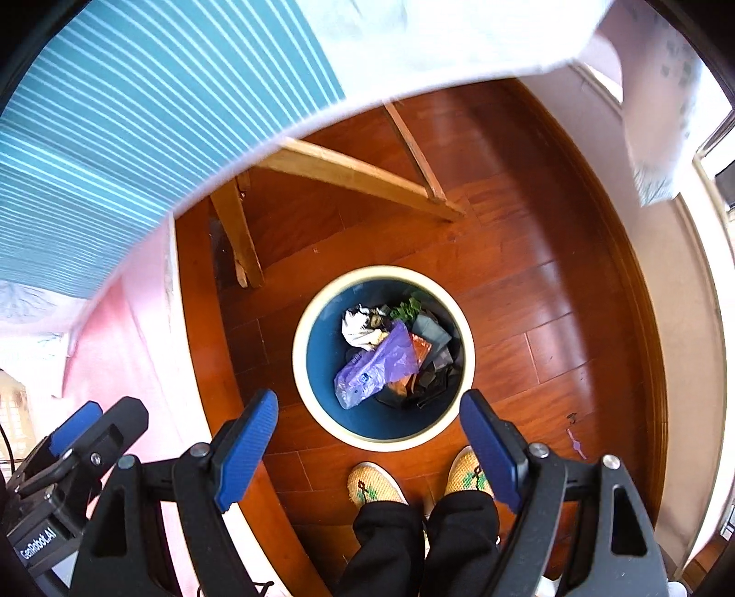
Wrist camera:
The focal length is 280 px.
range the point at (x=165, y=371) to the crumpled white wrapper at (x=359, y=326) - 31.8 centimeters.
distant one of the point at (x=500, y=380), the point at (x=222, y=288) - The point at (x=222, y=288).
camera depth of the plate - No plate visible.
depth at the purple plastic bag - 43.6 centimeters.
